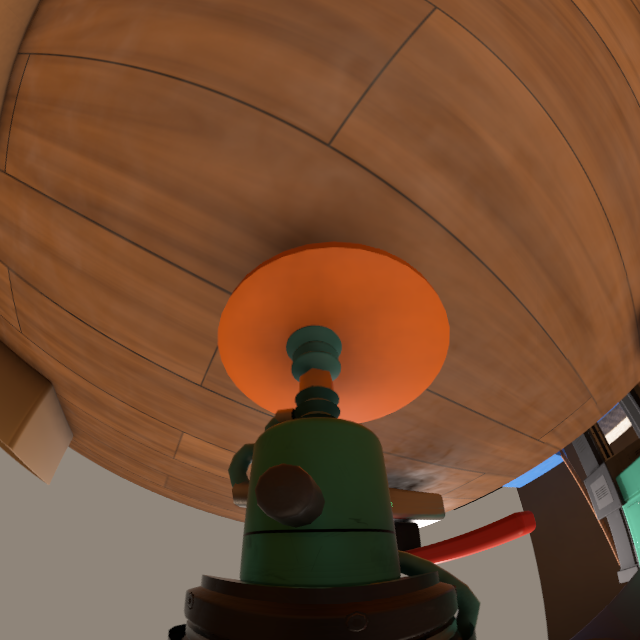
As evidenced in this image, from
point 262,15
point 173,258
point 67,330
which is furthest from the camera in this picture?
point 67,330

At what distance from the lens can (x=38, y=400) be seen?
25.5 cm

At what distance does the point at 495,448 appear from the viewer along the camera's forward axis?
1.109 ft

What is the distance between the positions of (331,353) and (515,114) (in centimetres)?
18.5

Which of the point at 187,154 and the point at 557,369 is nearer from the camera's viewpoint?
the point at 187,154

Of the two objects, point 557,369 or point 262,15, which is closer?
point 262,15

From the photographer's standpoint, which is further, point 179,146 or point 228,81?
point 179,146

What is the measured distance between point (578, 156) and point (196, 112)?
262mm

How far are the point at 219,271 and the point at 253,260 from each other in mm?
27

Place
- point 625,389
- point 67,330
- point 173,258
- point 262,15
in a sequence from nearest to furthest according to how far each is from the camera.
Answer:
1. point 262,15
2. point 173,258
3. point 67,330
4. point 625,389

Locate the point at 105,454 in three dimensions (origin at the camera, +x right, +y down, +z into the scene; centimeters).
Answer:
(-48.0, 30.1, 43.6)

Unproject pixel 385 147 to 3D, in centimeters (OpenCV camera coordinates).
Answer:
(3.7, -9.8, 13.3)

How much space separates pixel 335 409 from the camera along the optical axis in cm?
9.0

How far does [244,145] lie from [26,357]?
482 mm

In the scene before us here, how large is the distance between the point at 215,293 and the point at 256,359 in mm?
92

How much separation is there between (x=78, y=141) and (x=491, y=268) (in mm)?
322

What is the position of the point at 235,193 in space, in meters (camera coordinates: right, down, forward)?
(-0.051, -0.077, 0.151)

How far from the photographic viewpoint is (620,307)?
18.2cm

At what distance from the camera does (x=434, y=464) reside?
1.164 feet

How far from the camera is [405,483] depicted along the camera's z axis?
0.398 meters

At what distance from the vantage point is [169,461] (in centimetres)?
39.0

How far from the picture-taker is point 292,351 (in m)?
0.116

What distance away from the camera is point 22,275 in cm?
18.0
